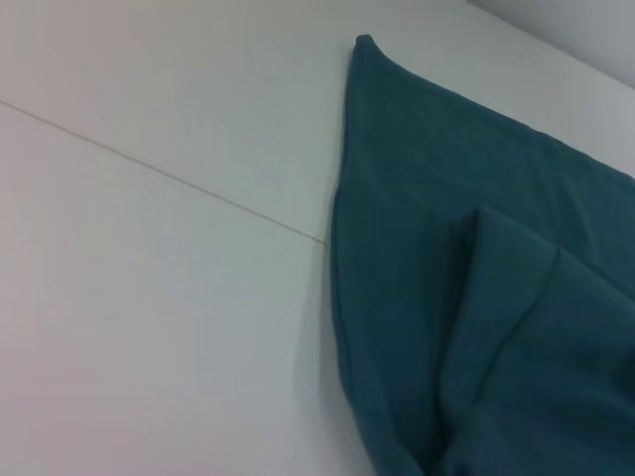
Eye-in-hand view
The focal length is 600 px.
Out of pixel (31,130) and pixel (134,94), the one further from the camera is pixel (134,94).
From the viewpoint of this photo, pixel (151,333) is 0.23m away.
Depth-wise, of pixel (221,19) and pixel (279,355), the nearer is pixel (279,355).
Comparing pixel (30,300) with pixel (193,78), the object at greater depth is pixel (193,78).
